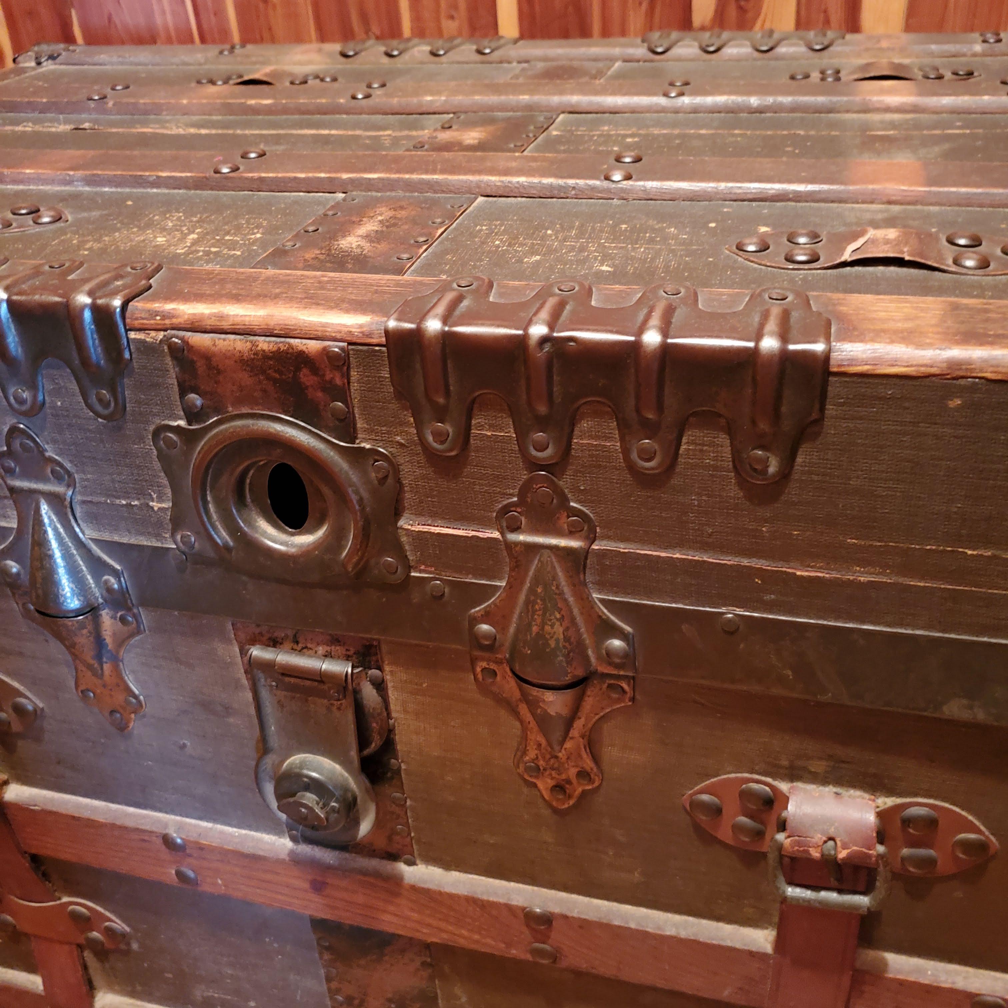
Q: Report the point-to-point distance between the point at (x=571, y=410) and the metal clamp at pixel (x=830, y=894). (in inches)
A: About 7.0 inches.
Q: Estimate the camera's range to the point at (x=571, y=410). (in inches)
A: Close to 17.2 inches.
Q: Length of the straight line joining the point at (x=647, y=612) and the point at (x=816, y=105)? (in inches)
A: Somewhere around 10.8 inches.
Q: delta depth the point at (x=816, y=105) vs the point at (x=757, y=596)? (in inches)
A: Estimated 7.1 inches.
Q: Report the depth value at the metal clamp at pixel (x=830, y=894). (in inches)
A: It's roughly 18.9 inches from the lens.
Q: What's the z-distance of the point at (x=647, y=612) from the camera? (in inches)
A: I'd say 18.2 inches.
